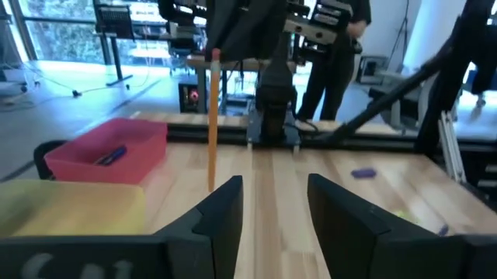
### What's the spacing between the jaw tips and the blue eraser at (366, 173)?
The gap is 17.7 in.

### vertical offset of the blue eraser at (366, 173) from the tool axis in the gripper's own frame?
It's 6.8 in down in the gripper's frame.

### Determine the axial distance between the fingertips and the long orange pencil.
Around 3.9 in forward.

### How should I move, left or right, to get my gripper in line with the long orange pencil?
The answer is left.

